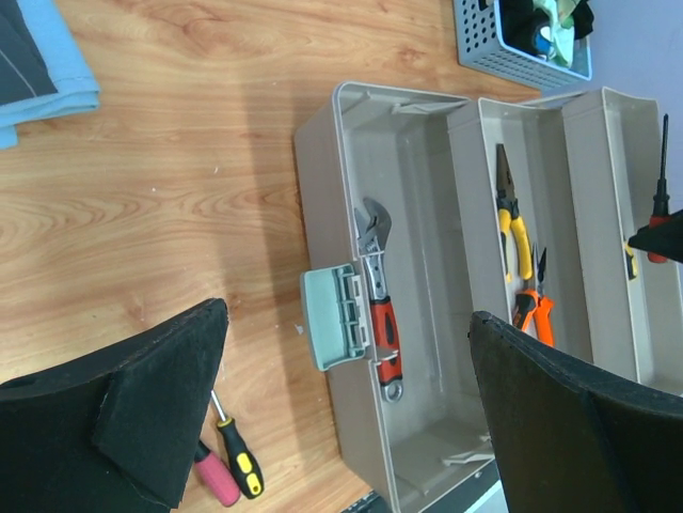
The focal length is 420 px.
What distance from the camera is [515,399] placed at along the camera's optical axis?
0.344 ft

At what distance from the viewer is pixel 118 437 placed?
8.2 centimetres

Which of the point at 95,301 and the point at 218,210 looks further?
the point at 218,210

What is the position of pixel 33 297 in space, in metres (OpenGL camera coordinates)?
(-0.250, -0.030, -0.327)

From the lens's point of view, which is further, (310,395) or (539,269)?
(539,269)

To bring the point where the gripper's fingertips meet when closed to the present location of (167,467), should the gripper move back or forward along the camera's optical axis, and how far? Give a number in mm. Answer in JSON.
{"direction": "back", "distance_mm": 45}

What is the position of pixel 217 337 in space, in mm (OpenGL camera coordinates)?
(-44, -26, -140)

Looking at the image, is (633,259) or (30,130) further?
(633,259)

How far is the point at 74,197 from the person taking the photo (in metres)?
0.35

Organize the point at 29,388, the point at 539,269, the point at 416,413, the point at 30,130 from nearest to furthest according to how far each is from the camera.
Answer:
the point at 29,388 < the point at 30,130 < the point at 539,269 < the point at 416,413

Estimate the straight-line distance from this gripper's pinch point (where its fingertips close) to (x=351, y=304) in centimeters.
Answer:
24.0

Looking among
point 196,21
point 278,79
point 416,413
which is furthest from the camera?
point 416,413

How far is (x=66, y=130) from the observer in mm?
346

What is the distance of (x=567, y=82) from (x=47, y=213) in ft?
2.72

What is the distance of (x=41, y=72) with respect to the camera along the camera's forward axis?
0.994ft

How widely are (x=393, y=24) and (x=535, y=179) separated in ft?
0.96

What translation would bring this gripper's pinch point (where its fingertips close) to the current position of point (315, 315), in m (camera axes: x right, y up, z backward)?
(-0.028, -0.030, -0.218)

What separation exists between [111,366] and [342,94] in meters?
0.37

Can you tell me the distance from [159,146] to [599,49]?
0.80 m

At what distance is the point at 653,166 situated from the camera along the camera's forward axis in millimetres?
538

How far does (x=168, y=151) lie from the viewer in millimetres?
394

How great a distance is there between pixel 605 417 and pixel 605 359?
48.1 centimetres

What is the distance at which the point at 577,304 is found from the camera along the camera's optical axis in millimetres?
494

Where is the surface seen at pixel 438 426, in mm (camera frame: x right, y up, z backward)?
(121, -223, -557)

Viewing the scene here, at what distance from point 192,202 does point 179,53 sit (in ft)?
0.48

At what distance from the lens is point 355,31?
1.769 feet

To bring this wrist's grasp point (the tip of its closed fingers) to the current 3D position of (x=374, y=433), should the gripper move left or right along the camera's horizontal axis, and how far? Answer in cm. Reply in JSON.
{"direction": "right", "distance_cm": 2.6}
